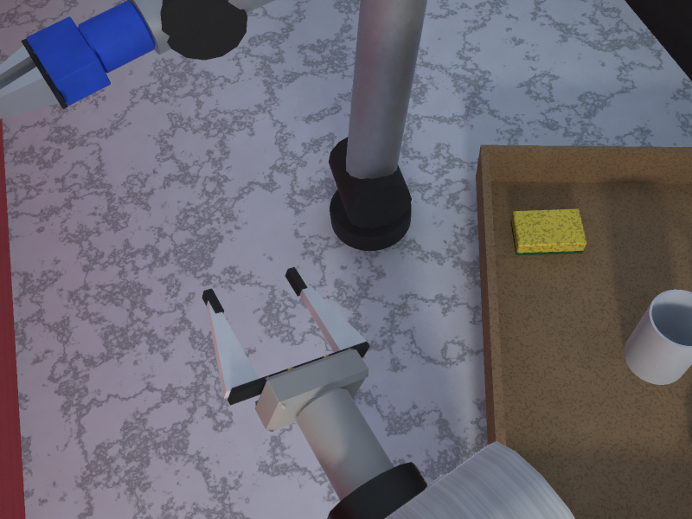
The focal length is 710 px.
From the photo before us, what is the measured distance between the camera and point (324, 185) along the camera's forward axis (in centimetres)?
115.3

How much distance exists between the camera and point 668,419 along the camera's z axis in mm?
913

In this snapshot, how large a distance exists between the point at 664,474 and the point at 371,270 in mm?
472

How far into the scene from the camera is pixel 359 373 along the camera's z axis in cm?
57.7

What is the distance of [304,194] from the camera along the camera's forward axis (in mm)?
1146

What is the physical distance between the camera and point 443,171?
45.46 inches

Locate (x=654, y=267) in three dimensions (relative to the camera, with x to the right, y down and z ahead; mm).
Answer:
(449, 12, 1034)

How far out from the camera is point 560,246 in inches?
40.86

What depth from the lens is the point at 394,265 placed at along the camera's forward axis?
3.492 feet

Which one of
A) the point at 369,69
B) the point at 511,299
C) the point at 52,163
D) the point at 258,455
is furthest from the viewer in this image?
the point at 52,163

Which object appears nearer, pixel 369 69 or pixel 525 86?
pixel 369 69

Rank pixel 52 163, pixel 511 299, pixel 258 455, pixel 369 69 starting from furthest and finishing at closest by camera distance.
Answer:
pixel 52 163
pixel 511 299
pixel 258 455
pixel 369 69

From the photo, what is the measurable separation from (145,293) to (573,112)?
0.764m

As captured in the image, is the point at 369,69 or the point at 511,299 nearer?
the point at 369,69

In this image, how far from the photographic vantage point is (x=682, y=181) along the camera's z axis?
3.631ft

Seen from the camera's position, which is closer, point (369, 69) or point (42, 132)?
point (369, 69)

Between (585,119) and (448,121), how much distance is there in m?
0.229

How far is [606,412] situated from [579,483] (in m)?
0.103

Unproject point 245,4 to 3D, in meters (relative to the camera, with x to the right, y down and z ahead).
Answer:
(-0.109, -0.277, 0.772)

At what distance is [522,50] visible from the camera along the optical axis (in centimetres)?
129.6

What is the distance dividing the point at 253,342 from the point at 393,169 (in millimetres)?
312

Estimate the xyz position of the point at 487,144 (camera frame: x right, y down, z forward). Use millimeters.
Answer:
(235, -192, 1181)

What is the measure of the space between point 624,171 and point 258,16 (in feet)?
2.457
